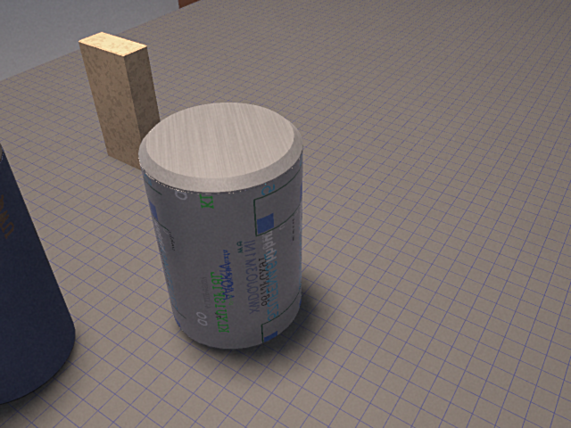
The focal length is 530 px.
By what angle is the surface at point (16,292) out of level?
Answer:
90 deg.
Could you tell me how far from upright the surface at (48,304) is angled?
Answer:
0 deg.
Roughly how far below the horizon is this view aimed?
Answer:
39 deg.
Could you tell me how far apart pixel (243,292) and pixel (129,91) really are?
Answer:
0.190 m.
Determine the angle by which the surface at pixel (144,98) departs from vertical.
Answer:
0 deg.
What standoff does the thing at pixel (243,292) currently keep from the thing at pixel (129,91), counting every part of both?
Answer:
0.115 m.
